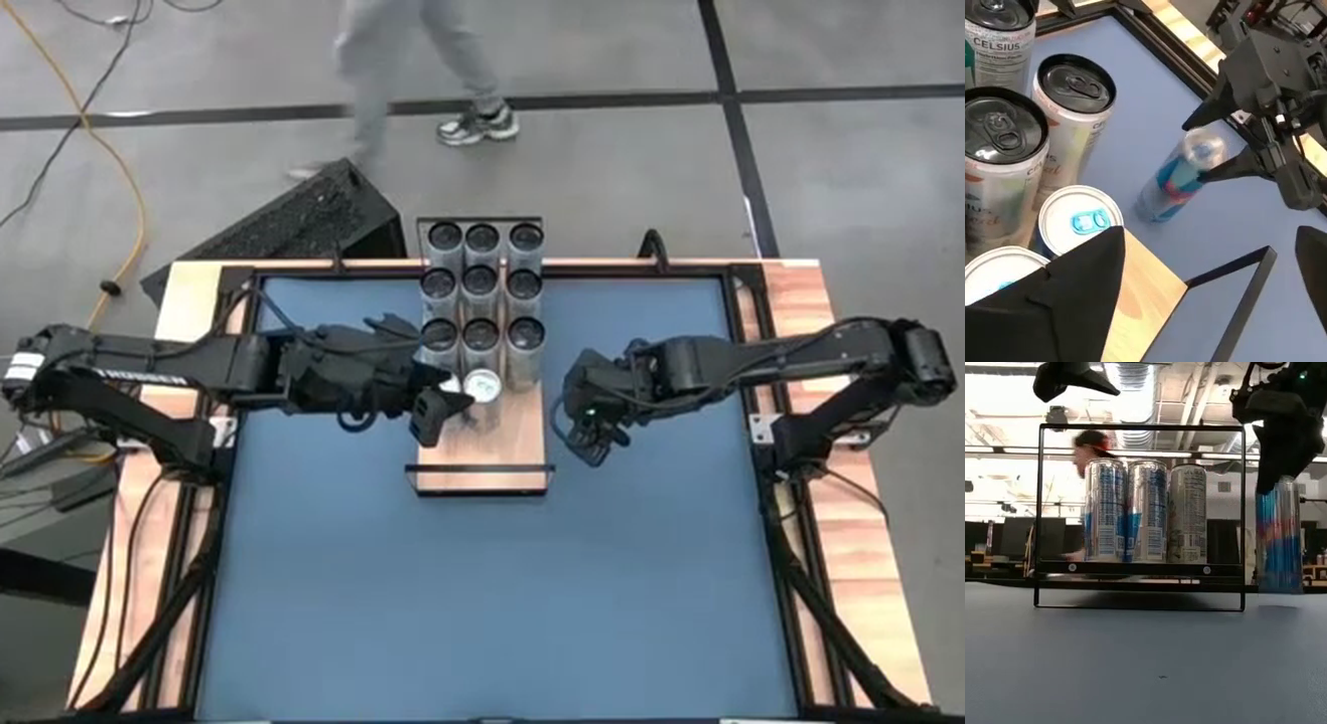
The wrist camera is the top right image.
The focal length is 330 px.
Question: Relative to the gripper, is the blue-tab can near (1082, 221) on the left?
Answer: Yep.

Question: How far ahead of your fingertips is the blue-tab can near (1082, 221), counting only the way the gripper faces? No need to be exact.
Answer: 87 mm.

